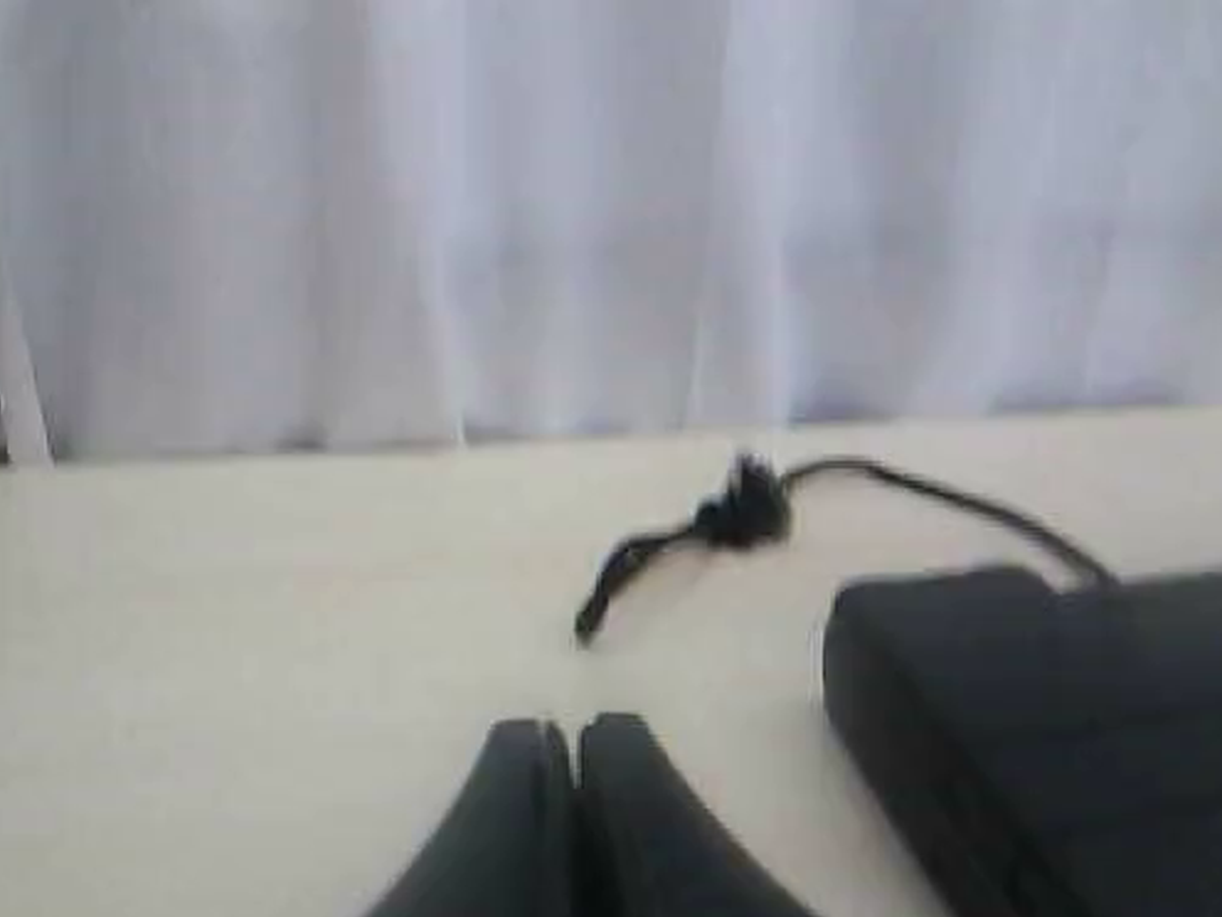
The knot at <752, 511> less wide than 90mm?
Yes.
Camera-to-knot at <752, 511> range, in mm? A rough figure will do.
593mm.
